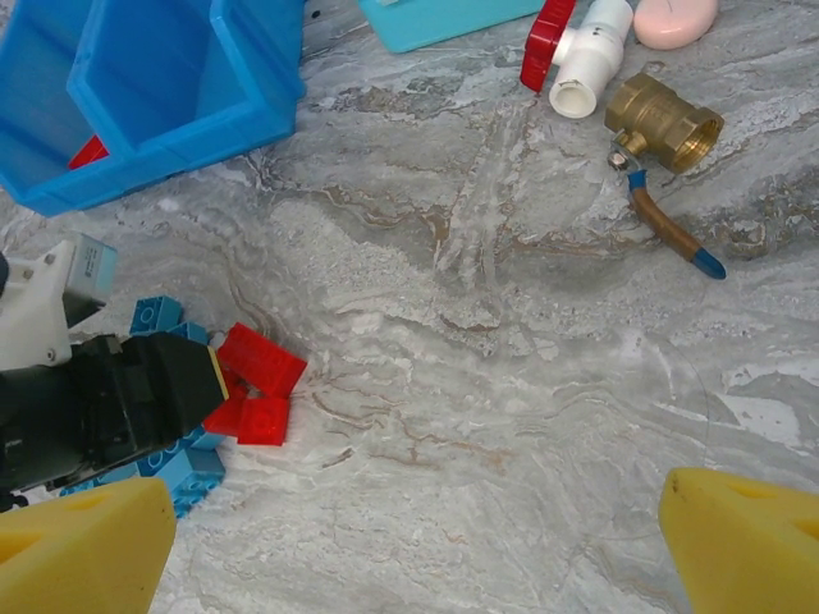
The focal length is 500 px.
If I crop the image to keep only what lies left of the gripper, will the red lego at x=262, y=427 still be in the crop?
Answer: yes
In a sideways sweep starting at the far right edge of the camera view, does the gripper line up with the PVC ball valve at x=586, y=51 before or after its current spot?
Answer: before
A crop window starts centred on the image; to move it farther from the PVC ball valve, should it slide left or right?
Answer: left
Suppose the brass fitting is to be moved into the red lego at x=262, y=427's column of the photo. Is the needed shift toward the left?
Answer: yes
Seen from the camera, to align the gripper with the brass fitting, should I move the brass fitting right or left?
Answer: left
